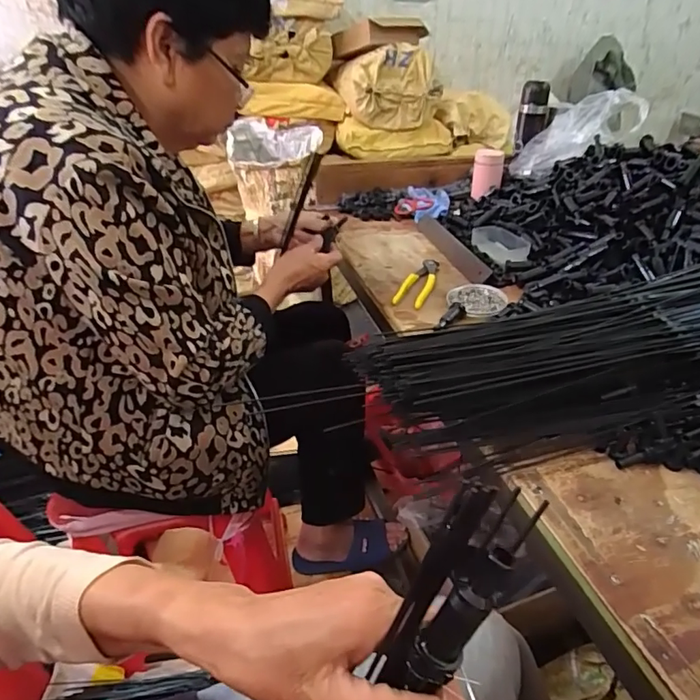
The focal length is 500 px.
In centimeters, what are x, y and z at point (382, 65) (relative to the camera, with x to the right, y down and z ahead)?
(13.5, -100.6, 195.4)

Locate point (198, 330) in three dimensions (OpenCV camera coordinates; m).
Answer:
(-0.185, -0.019, 0.663)

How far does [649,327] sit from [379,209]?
70.4 cm

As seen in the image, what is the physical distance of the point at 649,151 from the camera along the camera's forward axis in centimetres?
88.1

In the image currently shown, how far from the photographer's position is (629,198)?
84.1 centimetres

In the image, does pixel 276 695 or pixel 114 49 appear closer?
pixel 276 695

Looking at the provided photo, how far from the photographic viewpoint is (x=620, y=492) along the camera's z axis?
0.438 meters

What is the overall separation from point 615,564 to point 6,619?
1.419 feet

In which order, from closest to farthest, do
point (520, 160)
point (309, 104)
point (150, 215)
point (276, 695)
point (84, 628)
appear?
point (276, 695), point (84, 628), point (150, 215), point (520, 160), point (309, 104)

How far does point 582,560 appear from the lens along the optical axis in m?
0.378

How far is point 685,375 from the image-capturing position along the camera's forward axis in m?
0.508

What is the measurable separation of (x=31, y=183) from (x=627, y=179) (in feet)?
2.850

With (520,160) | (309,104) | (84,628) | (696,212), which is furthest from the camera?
(309,104)

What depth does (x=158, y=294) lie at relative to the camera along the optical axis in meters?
0.623

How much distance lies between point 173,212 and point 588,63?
7.532 feet

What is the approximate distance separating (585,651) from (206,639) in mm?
989

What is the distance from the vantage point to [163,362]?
2.131 feet

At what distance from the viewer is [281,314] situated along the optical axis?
1033mm

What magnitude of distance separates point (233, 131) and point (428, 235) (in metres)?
1.381

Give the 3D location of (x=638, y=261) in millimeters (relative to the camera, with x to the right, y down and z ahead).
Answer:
(453, -135, 763)

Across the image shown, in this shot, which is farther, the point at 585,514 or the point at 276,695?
the point at 585,514

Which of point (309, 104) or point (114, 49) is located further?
point (309, 104)

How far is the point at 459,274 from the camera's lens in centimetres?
86.6
